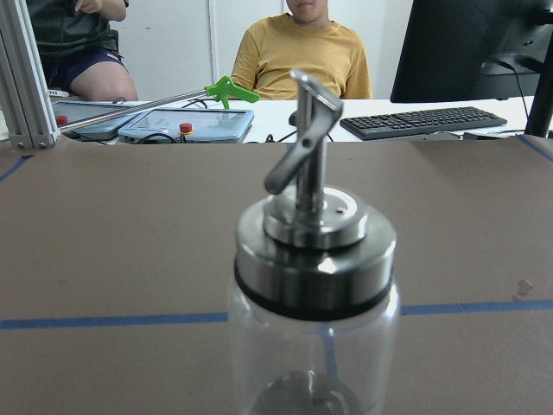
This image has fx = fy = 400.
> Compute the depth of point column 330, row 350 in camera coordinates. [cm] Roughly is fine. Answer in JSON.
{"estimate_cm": 13}
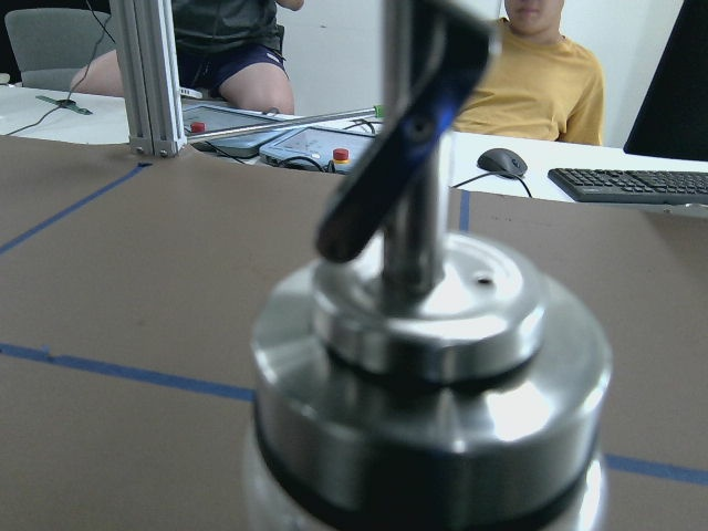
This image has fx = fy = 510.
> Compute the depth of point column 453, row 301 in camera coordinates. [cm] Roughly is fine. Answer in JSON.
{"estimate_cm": 13}
